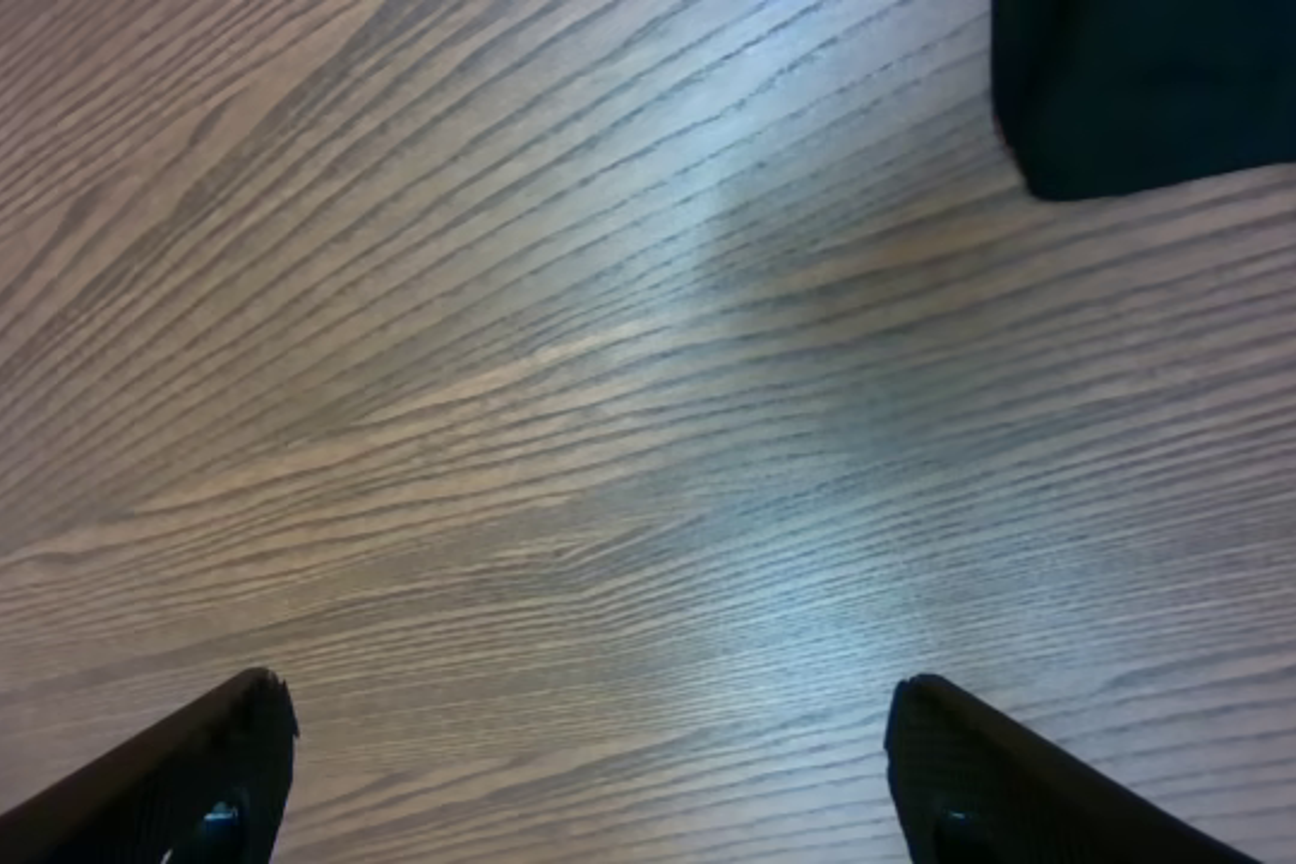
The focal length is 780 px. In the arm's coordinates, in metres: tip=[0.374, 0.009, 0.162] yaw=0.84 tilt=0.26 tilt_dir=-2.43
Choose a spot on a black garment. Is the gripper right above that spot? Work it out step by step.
Black garment: pixel (1158, 92)
Spot straight below the gripper: (730, 339)
Error right in the picture ≈ 0.096 m
Error up in the picture ≈ 0.073 m
Picture right, in the arm's axes = (cos(yaw), sin(yaw)) = (cos(0.84), sin(0.84)) = (0.667, 0.745)
Picture up, in the arm's axes = (-sin(yaw), cos(yaw)) = (-0.745, 0.667)
Move = error right * picture right + error up * picture up = 0.096 * (0.667, 0.745) + 0.073 * (-0.745, 0.667) = (0.010, 0.120) m
New position = tip + move = (0.374, 0.009) + (0.010, 0.120) = (0.384, 0.129) m
Length of the move = sqrt(0.010^2 + 0.120^2) = 0.120 m
Lined up (within 0.02 m)? 0.120 >= 0.02, so no
